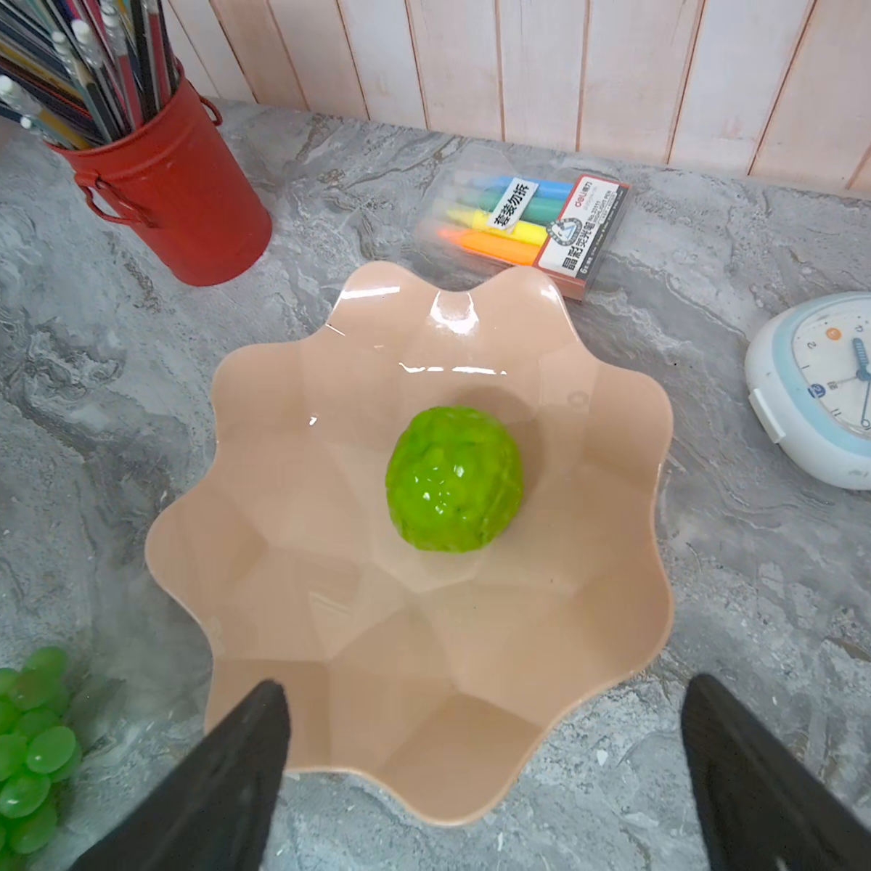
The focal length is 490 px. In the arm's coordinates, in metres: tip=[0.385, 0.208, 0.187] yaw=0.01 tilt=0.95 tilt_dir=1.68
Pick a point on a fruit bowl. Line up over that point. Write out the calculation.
Fruit bowl: at (433, 657)
Where the gripper would land: (518, 700)
Error right in the image ≈ -0.042 m
Error up in the image ≈ 0.017 m
Image right, in the arm's axes = (cos(yaw), sin(yaw)) = (cos(0.01), sin(0.01)) = (1.000, 0.010)
Image up, in the arm's axes = (-sin(yaw), cos(yaw)) = (-0.010, 1.000)
Move = error right * image right + error up * image up = -0.042 * (1.000, 0.010) + 0.017 * (-0.010, 1.000) = (-0.042, 0.017) m
New position = tip + move = (0.385, 0.208) + (-0.042, 0.017) = (0.343, 0.225) m
Distance to move = sqrt((-0.042)^2 + 0.017^2) = 0.045 m
Lined up already (within 0.02 m)? 0.045 >= 0.02, so no
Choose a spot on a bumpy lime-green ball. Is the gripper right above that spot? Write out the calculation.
Bumpy lime-green ball: at (457, 464)
Where the gripper would land: (518, 700)
Error right in the image ≈ -0.021 m
Error up in the image ≈ 0.089 m
Image right, in the arm's axes = (cos(yaw), sin(yaw)) = (cos(0.01), sin(0.01)) = (1.000, 0.010)
Image up, in the arm's axes = (-sin(yaw), cos(yaw)) = (-0.010, 1.000)
Move = error right * image right + error up * image up = -0.021 * (1.000, 0.010) + 0.089 * (-0.010, 1.000) = (-0.022, 0.089) m
New position = tip + move = (0.385, 0.208) + (-0.022, 0.089) = (0.363, 0.297) m
Distance to move = sqrt((-0.022)^2 + 0.089^2) = 0.092 m
Lined up (within 0.02 m)? 0.092 >= 0.02, so no
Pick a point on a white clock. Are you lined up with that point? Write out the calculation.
White clock: at (859, 382)
Where the gripper would land: (518, 700)
Error right in the image ≈ 0.182 m
Error up in the image ≈ 0.133 m
Image right, in the arm's axes = (cos(yaw), sin(yaw)) = (cos(0.01), sin(0.01)) = (1.000, 0.010)
Image up, in the arm's axes = (-sin(yaw), cos(yaw)) = (-0.010, 1.000)
Move = error right * image right + error up * image up = 0.182 * (1.000, 0.010) + 0.133 * (-0.010, 1.000) = (0.181, 0.135) m
New position = tip + move = (0.385, 0.208) + (0.181, 0.135) = (0.566, 0.343) m
Distance to move = sqrt(0.181^2 + 0.135^2) = 0.226 m
Lined up (within 0.02 m)? 0.226 >= 0.02, so no
